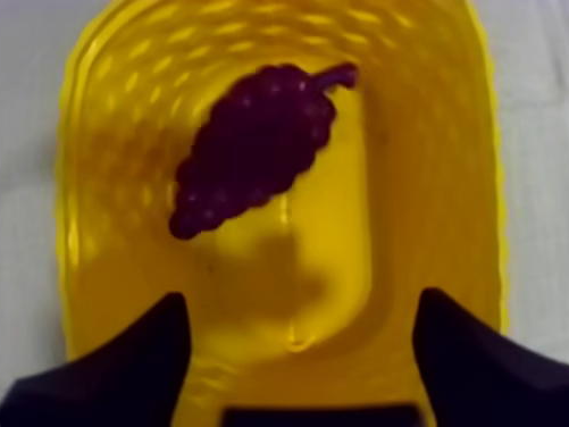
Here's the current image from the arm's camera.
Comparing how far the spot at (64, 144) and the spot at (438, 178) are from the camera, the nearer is the spot at (64, 144).
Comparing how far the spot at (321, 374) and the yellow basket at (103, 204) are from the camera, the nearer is the yellow basket at (103, 204).
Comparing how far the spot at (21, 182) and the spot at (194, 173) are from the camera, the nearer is the spot at (194, 173).
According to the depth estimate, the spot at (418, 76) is 9 inches from the camera.
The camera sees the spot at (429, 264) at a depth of 9 inches.
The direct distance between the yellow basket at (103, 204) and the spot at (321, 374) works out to 7 inches.
